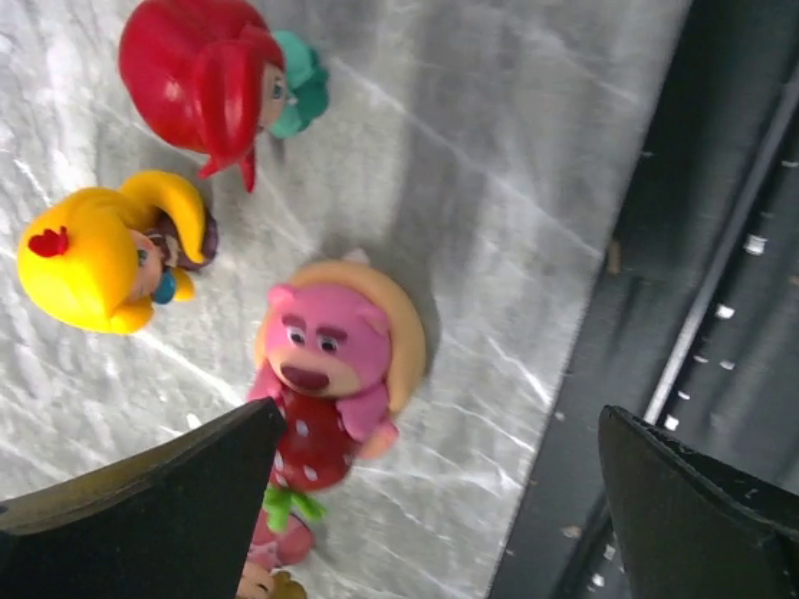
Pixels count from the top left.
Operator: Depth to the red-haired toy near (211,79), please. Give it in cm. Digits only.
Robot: 11
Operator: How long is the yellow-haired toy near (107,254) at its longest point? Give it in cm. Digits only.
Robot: 5
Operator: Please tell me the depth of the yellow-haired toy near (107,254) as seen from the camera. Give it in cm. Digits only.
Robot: 14
